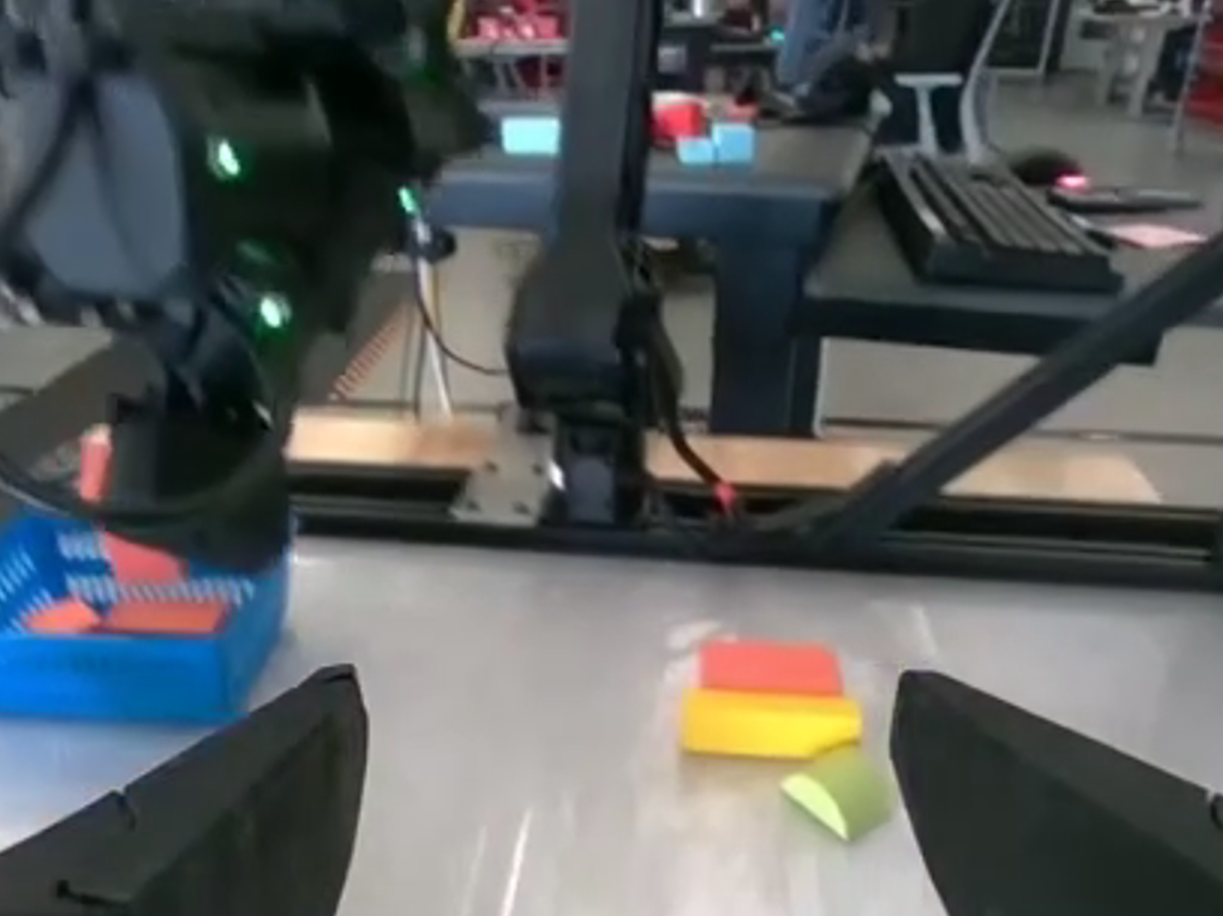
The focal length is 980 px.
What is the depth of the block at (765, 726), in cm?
42.6
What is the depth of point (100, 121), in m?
0.239
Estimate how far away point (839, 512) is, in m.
0.558
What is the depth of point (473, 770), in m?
0.437
